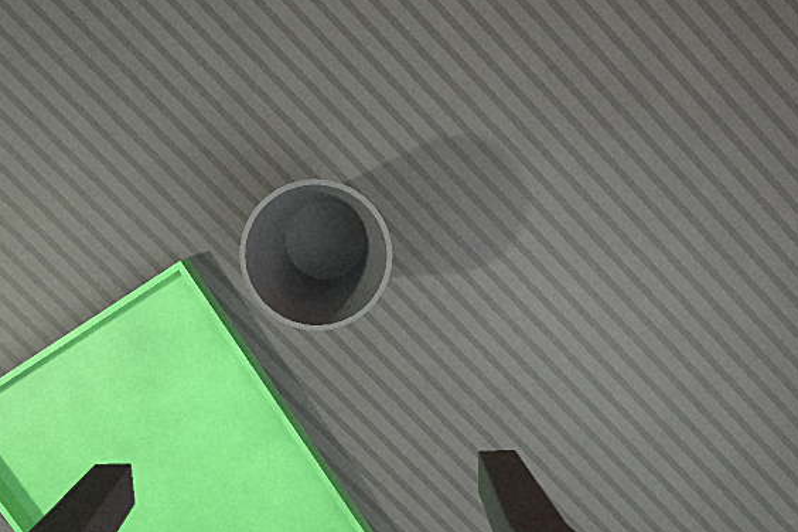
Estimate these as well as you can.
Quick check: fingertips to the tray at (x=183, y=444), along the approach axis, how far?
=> Approximately 303 mm.
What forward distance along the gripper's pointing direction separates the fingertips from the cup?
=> Approximately 305 mm.
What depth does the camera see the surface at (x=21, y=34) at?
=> Approximately 419 mm.
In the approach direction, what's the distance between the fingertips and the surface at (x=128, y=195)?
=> Approximately 312 mm.
